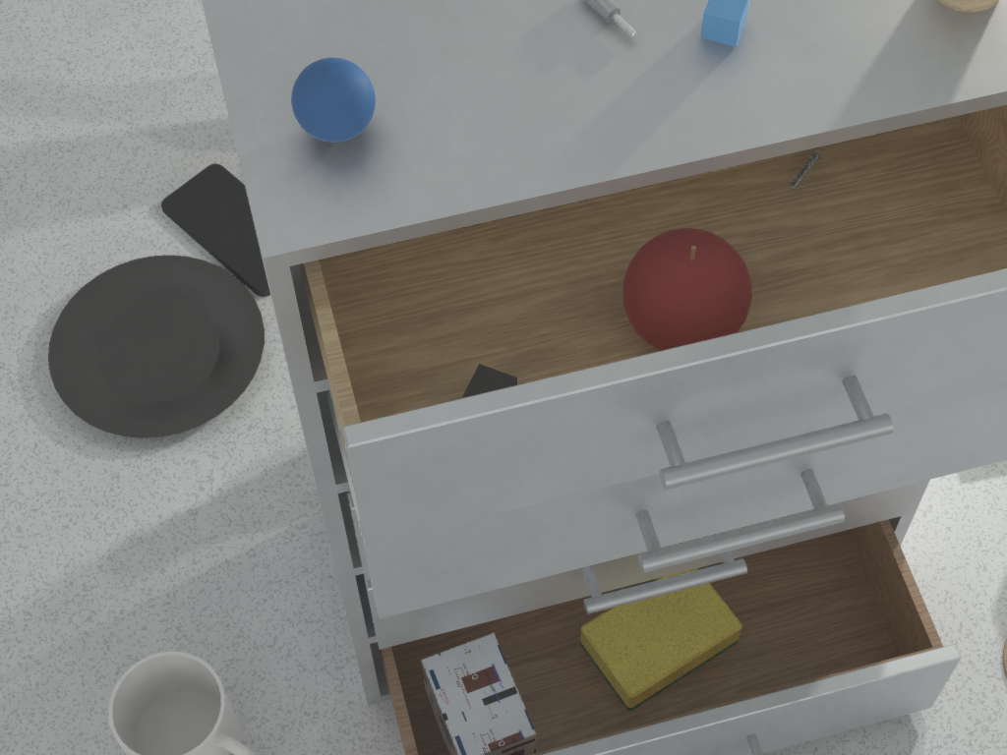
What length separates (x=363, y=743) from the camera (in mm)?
1372

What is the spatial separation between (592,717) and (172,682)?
343 millimetres

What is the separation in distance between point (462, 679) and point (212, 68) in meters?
0.755

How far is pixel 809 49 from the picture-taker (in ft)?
2.960

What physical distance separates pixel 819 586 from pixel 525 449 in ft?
2.115

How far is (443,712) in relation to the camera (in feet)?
4.236

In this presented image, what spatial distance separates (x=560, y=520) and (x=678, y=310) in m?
0.144

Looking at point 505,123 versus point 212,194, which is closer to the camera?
point 505,123

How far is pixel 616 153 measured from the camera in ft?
2.846

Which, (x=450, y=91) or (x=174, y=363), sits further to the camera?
(x=174, y=363)

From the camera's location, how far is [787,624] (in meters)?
1.405

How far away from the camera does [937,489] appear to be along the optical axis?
4.872 feet

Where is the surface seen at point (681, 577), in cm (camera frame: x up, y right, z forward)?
(-14.5, 13.0, 122.7)

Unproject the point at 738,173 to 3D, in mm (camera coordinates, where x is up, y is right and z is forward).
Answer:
(123, 141, 1014)

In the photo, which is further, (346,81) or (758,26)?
(758,26)

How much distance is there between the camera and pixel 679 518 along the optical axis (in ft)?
3.277

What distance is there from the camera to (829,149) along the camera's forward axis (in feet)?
3.356
